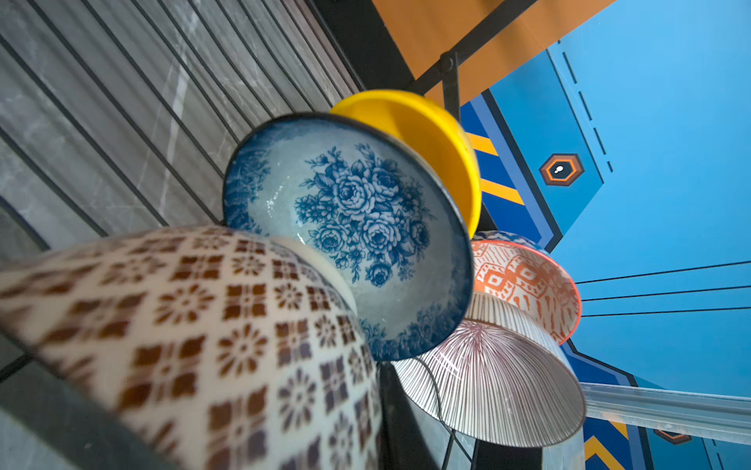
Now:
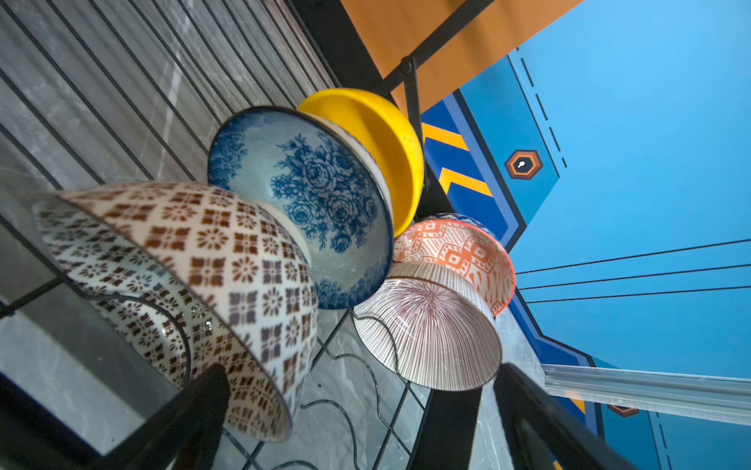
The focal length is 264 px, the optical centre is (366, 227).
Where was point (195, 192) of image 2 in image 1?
[211, 254]
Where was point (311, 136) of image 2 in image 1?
[348, 149]
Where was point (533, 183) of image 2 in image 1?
[572, 189]
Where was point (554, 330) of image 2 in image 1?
[589, 347]
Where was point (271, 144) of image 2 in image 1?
[299, 160]
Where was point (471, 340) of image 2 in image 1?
[532, 385]
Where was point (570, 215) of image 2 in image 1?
[613, 224]
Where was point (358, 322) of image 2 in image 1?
[396, 363]
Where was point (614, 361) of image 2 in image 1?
[659, 381]
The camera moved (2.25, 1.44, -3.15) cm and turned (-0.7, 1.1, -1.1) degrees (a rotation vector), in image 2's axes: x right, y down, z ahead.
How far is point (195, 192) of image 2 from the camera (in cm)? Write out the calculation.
In image 1: (211, 254)
Lens distortion: small
Without the rotation = (211, 254) rotated by (0.7, -1.1, 1.1) degrees = (204, 248)
Parallax in y = 248 - 192 = 56 px
Pixels from centre = 248 - 227 = 21 px
Depth = (focal length · move down - pixels from centre · move ahead) / parallax = (264 · 1.44 - 21 · (-3.15)) / 56 = (380.16 - (-66.15)) / 56 = 446.31 / 56 = 8.0 cm
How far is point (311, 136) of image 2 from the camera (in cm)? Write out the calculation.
In image 1: (348, 149)
Lens distortion: small
Without the rotation = (348, 149) rotated by (0.7, -1.1, 1.1) degrees = (344, 145)
Parallax in x = 344 - 311 = 33 px
Pixels from centre = 344 - 366 = -22 px
Depth = (focal length · move right - pixels from centre · move ahead) / parallax = (264 · 2.25 - (-22) · (-3.15)) / 33 = (594 - 69.3) / 33 = 524.7 / 33 = 15.9 cm
